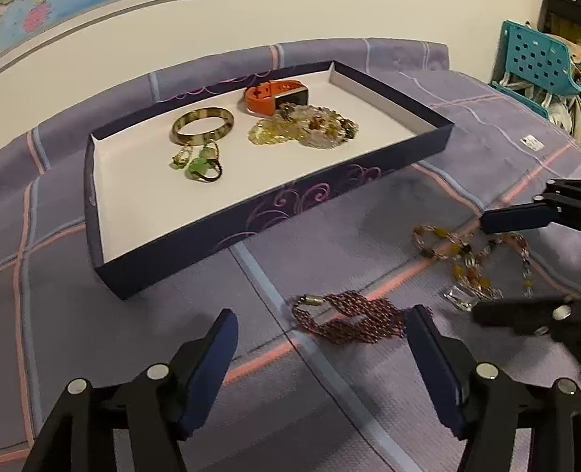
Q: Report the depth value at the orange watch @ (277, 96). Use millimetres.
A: 265 millimetres
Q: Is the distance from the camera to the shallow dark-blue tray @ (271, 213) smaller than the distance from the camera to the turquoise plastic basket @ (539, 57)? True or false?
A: true
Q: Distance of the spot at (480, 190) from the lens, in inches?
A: 8.5 inches
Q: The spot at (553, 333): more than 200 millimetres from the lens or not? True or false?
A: false
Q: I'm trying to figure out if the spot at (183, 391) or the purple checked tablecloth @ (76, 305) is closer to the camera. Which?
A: the spot at (183, 391)
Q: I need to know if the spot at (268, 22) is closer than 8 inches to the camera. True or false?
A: false
